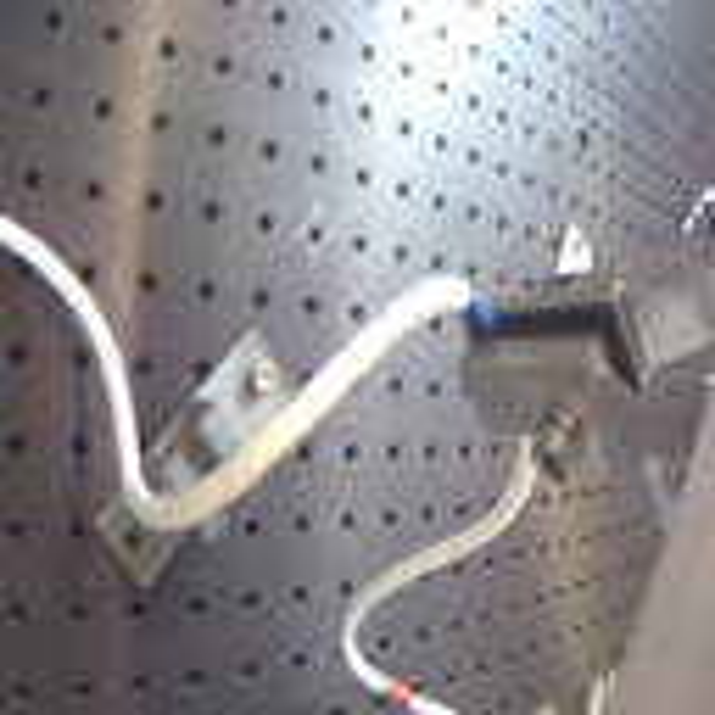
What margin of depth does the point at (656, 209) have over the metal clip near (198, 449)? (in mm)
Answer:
223mm.
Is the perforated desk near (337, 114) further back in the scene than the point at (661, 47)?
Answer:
Nope.
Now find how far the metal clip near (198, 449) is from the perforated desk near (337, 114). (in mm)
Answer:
132mm.
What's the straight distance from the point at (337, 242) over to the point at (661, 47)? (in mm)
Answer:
391mm.
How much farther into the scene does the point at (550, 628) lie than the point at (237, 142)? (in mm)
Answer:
125mm.
